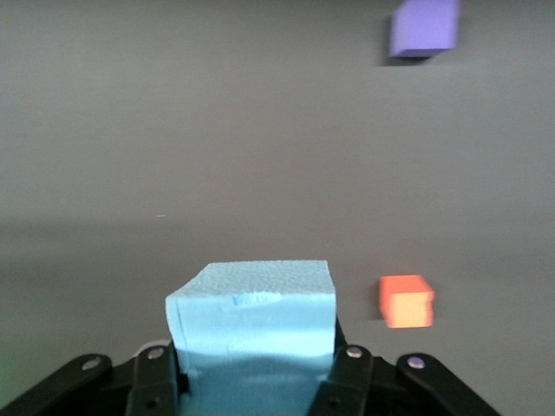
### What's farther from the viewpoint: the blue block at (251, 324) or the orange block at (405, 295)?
the orange block

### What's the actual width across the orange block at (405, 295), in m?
approximately 0.085 metres

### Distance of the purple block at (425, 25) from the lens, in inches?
approximately 17.1 inches

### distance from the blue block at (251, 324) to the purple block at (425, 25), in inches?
approximately 18.3 inches

